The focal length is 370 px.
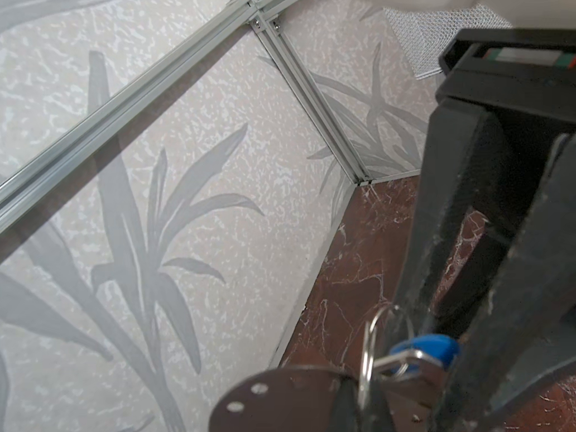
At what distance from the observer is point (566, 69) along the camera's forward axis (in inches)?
3.18

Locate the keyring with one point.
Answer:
(431, 348)

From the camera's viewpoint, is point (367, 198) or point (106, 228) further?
point (367, 198)

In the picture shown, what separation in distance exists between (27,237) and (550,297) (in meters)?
0.49

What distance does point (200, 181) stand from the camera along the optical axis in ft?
1.95

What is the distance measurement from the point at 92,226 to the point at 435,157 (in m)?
0.47

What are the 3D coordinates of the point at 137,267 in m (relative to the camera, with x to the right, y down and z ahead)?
(-0.180, 0.057, 0.523)

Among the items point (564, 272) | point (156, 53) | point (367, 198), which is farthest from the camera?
point (367, 198)

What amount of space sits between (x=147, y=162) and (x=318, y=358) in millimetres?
344

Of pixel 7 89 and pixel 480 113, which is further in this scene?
pixel 7 89

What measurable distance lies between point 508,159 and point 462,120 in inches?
0.78

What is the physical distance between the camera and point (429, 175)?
0.350ft

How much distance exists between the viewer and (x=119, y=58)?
0.53 metres

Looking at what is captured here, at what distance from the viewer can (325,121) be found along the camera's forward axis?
770mm

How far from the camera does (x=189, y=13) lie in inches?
23.61

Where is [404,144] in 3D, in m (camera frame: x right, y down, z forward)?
(0.245, -0.139, 0.746)

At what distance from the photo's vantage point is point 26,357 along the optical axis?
0.44 metres

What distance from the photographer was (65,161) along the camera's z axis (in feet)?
1.46
